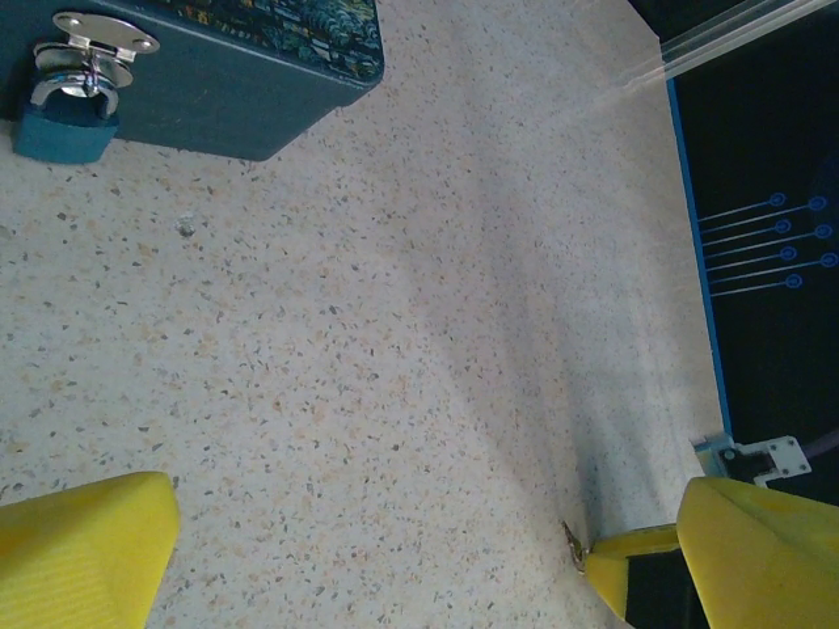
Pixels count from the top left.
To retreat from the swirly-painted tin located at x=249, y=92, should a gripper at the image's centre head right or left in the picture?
Right.
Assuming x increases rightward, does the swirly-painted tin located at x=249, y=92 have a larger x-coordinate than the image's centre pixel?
No.
